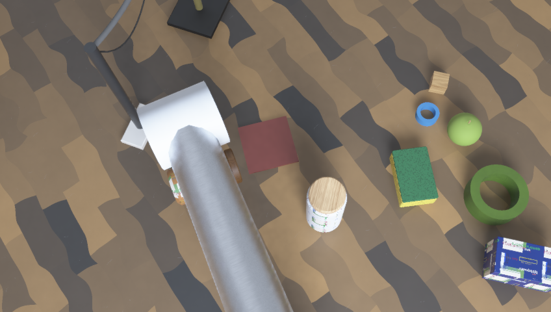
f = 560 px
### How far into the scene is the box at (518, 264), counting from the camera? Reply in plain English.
It's 102.3cm away.

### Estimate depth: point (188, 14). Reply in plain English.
130.9cm.

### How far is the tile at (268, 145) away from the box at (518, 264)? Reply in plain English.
53.6cm

